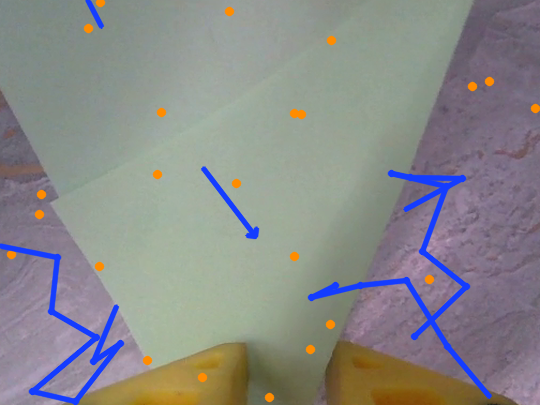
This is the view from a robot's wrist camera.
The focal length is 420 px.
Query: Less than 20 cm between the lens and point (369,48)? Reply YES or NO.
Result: YES
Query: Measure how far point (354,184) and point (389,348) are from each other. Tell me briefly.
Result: Estimated: 4.4 cm.
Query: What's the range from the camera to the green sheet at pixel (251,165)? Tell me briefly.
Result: 10.1 cm or so.
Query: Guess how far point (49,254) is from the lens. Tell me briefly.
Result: Point (49,254) sits about 9.7 cm away.
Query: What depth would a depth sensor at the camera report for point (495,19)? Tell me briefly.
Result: Looks like 10.9 cm.
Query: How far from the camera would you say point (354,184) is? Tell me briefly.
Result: 10.3 cm, roughly.
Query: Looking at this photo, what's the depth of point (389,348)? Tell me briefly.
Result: It's about 10.9 cm away.
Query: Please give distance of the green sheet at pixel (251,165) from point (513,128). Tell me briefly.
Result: Roughly 7.2 cm in a straight line.
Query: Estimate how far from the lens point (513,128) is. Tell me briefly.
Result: About 11.1 cm.
